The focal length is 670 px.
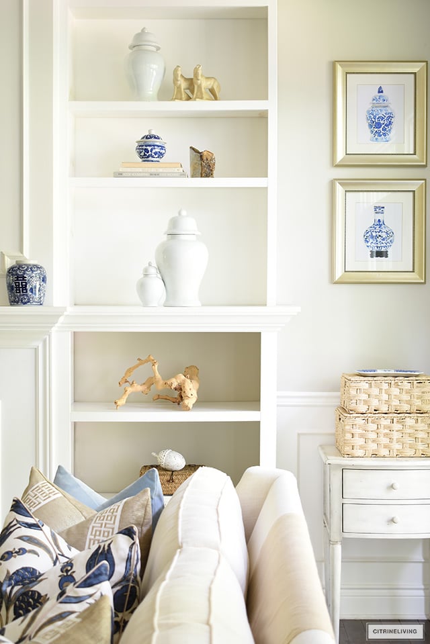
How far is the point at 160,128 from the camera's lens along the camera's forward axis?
115 inches

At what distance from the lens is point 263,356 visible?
2602mm

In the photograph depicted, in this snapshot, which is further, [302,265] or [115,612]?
[302,265]

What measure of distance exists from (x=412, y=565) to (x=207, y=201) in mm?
1823

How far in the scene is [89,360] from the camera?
292cm

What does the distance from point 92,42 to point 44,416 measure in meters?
1.59

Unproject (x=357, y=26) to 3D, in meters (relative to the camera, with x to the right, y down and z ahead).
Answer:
(0.61, -1.27, 2.90)

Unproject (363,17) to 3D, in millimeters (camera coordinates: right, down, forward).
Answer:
(637, -1312, 2902)

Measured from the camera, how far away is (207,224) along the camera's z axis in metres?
2.93

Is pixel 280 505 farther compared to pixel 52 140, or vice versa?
pixel 52 140

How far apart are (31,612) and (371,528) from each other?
189 cm

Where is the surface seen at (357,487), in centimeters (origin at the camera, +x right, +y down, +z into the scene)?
(54, 63, 256)

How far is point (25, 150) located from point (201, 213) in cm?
77

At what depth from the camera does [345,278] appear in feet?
9.60

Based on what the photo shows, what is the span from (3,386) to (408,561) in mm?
1869

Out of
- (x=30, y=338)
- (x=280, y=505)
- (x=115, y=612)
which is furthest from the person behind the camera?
(x=30, y=338)

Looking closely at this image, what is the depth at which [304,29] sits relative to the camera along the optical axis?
2.90 meters

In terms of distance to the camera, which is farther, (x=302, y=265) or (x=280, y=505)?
(x=302, y=265)

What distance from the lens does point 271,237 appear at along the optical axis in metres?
2.68

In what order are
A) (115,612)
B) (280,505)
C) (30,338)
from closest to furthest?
1. (115,612)
2. (280,505)
3. (30,338)

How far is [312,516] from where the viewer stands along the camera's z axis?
2945 mm

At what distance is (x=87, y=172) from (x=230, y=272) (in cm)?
75

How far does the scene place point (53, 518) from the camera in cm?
136
